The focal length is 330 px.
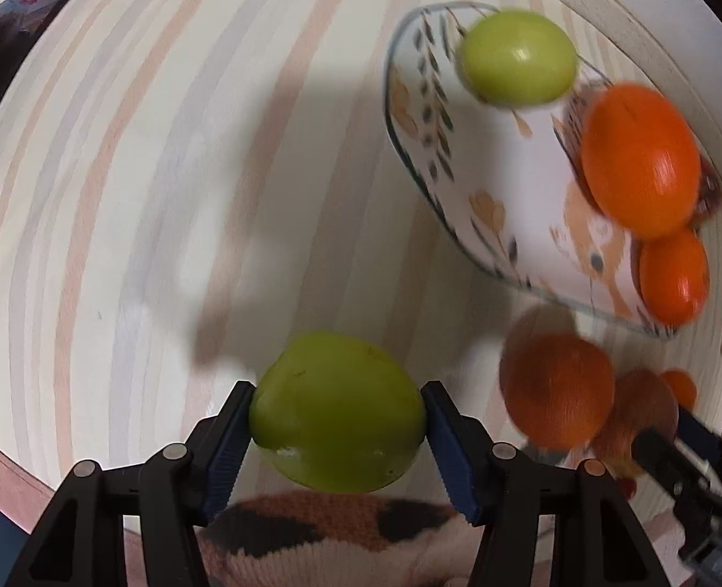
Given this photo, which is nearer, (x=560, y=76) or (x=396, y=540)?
(x=560, y=76)

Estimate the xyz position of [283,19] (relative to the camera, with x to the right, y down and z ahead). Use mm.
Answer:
(-38, -149, 128)

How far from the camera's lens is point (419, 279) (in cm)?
14.3

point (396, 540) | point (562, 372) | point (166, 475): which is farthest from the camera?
point (396, 540)

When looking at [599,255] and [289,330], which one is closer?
[289,330]

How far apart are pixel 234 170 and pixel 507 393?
158 mm

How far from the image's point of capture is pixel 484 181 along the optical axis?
0.457ft

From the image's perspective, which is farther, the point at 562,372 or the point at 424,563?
the point at 424,563

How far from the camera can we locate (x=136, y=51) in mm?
113

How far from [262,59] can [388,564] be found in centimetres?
28.5

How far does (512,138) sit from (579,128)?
0.064 m

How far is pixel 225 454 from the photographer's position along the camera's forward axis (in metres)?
0.075

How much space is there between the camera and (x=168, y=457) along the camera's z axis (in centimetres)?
6.4

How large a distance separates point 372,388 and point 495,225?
93 millimetres

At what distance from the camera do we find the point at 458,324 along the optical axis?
147 millimetres

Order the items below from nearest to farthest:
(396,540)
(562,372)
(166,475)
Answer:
(166,475), (562,372), (396,540)

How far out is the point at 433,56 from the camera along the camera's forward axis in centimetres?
12.6

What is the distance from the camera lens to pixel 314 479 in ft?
0.293

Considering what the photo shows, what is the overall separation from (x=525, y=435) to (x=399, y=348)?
72mm

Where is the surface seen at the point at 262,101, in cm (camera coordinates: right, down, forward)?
(-4.4, -8.9, 12.9)

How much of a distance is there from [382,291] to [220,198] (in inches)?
3.17

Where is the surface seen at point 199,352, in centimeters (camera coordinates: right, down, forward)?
(-6.9, 2.5, 12.7)

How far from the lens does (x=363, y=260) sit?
13.9 centimetres
